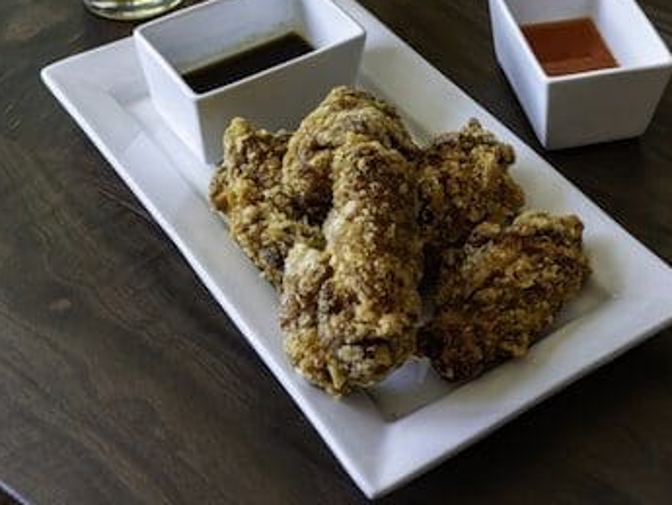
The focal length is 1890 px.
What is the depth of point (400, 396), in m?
0.730
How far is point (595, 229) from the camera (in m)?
0.780
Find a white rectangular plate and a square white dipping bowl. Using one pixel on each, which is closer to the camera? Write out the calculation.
White rectangular plate: pixel (415, 390), depth ≈ 73.2 cm
Square white dipping bowl: pixel (238, 36), depth ≈ 87.4 cm
Compare the depths: 73.2 < 87.4
Closer: white rectangular plate
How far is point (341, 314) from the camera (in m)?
0.718
